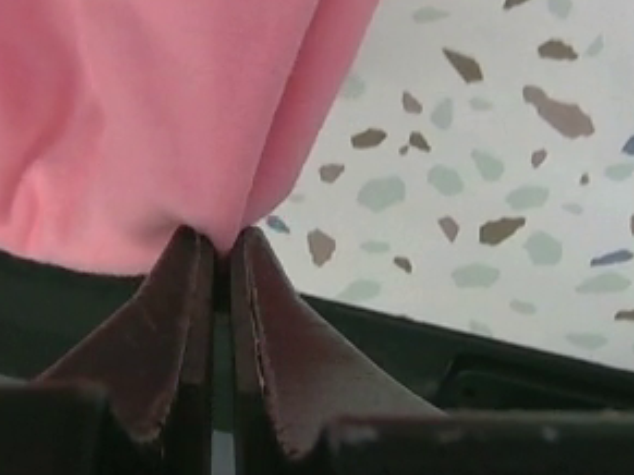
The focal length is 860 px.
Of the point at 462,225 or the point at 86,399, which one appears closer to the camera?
the point at 86,399

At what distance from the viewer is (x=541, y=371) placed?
1.341ft

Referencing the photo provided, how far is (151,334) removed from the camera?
9.4 cm

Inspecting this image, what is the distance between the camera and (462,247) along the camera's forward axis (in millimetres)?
365

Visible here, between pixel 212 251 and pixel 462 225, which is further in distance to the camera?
pixel 462 225

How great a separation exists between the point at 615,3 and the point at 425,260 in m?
0.134

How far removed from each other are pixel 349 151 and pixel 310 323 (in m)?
0.242

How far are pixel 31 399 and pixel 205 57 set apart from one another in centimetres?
19.7

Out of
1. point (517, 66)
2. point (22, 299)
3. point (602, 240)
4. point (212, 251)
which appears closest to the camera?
point (212, 251)

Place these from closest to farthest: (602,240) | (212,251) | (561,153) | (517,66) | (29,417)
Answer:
(29,417) → (212,251) → (517,66) → (561,153) → (602,240)

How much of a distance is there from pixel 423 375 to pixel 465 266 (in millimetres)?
72

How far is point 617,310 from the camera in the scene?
1.246 feet

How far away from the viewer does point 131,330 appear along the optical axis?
0.314 ft

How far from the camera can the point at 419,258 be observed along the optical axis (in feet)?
1.221

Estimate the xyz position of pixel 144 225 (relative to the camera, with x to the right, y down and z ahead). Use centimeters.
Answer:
(-3.0, -0.2, 14.5)

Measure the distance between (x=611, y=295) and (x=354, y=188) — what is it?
118 millimetres

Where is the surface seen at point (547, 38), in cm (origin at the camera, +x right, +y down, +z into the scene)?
(7.8, -6.8, 29.4)

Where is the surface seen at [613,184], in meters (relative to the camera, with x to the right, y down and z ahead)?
(0.111, -0.021, 0.334)

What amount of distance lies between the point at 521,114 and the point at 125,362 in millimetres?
256

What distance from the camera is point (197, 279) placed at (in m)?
0.114

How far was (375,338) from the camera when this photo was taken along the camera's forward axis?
409 mm

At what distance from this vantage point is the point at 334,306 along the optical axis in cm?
39.9

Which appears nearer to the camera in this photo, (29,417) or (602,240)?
(29,417)
